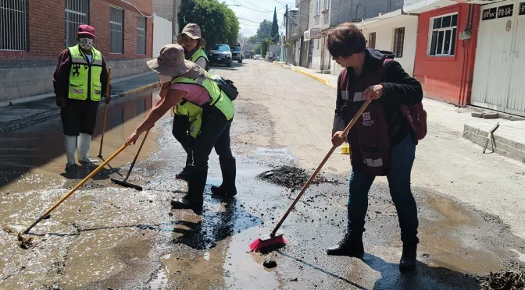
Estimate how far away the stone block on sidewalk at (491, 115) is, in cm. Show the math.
Endpoints: (482, 115), (499, 115)
Actual span ~ 39.2 cm
Span in pixels = 499 - 482 = 17 px
Focal length ~ 490 px
Distance from the camera = focal length * actual span / span in pixels = 490 * 39.2 / 17 = 1129.9 cm
